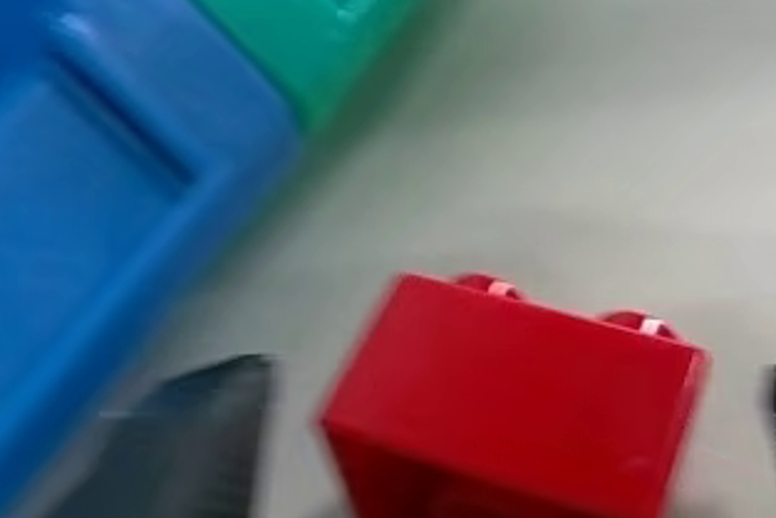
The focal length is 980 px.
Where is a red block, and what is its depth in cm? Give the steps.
Pixel: (511, 462)
Edge pixels: (324, 410), (668, 495)
Apparent size = √((668 - 324)² + (495 - 410)²) = 354 px
True size ≈ 3.4 cm
Distance from the camera = focal length · true size / apparent size = 980 · 3.4 / 354 = 9.4 cm
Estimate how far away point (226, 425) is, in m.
0.086
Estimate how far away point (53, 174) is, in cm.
9.4
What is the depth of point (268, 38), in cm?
11.3
